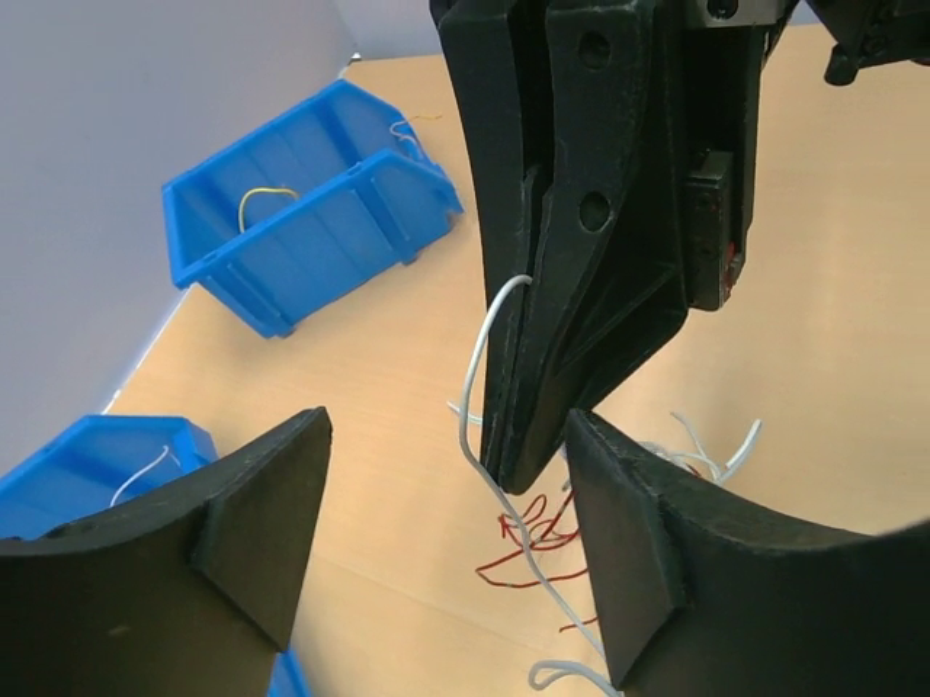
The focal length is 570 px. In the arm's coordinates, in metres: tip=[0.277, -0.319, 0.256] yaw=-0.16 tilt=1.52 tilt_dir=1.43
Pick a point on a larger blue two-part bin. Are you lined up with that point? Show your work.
Larger blue two-part bin: pixel (76, 472)
Where the gripper would land if it went straight down: (595, 608)
Offset right in the picture ≈ -0.347 m
Offset up in the picture ≈ 0.099 m
Picture right, in the arm's axes = (cos(yaw), sin(yaw)) = (cos(-0.16), sin(-0.16)) = (0.987, -0.159)
Picture up, in the arm's axes = (-sin(yaw), cos(yaw)) = (0.159, 0.987)
Move = offset right · picture right + offset up · picture up = -0.347 · (0.987, -0.159) + 0.099 · (0.159, 0.987) = (-0.327, 0.153) m
Target = tip + move = (0.277, -0.319) + (-0.327, 0.153) = (-0.050, -0.166) m
Length of the move = √((-0.327)² + 0.153²) = 0.361 m
Lined up (within 0.02 m)? 0.361 ≥ 0.02, so no
